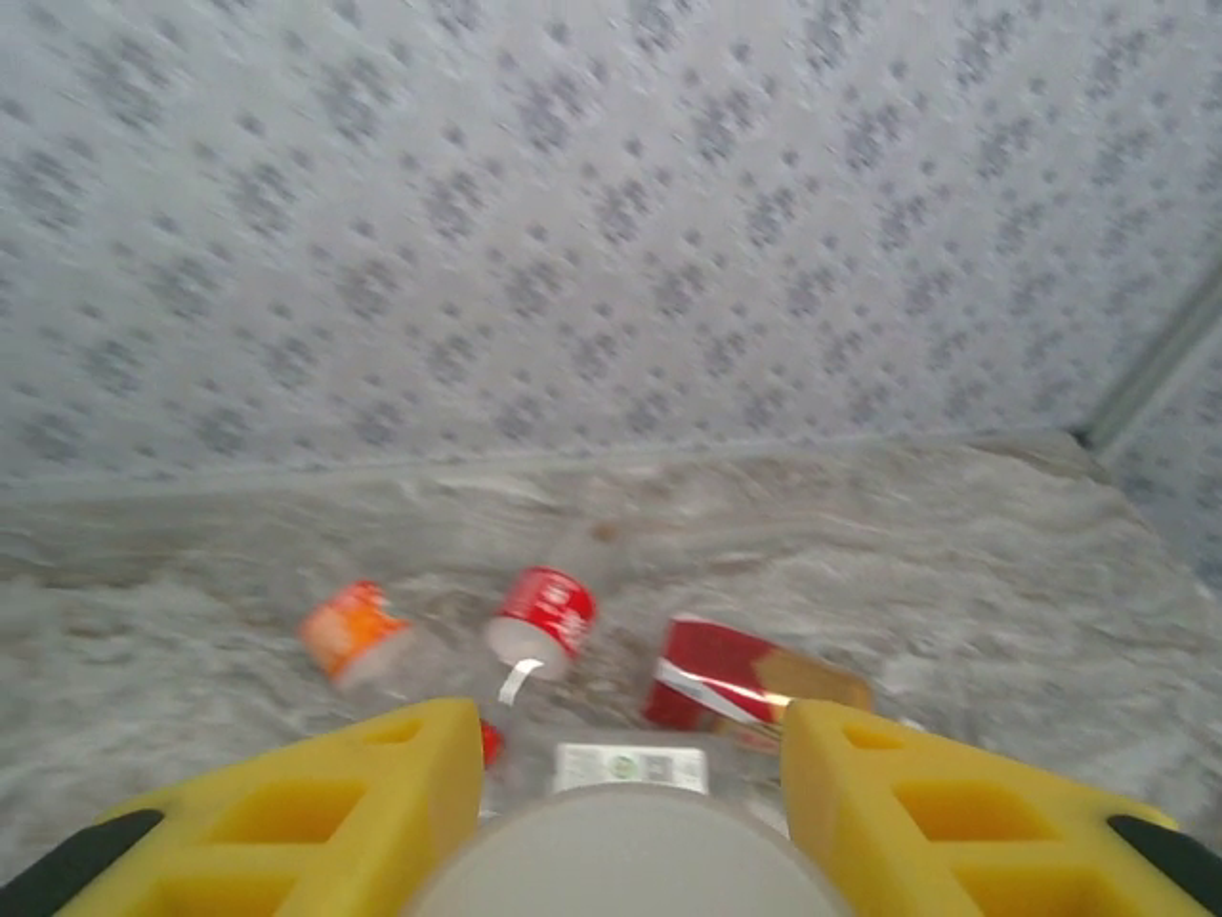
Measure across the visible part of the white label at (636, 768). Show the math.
Actual size: about 8.8 cm
Endpoints: (556, 767), (707, 769)
Apparent size = sqrt((707 - 556)^2 + (769 - 767)^2) = 151 px
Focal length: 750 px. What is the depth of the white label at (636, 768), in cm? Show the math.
Depth = focal length * actual size / apparent size = 750 * 8.8 / 151 = 43.7 cm
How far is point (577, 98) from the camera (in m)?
0.462
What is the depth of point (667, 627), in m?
0.562
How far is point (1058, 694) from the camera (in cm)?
57.7
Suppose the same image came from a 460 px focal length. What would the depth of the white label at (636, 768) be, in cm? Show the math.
Depth = focal length * actual size / apparent size = 460 * 8.8 / 151 = 26.8 cm
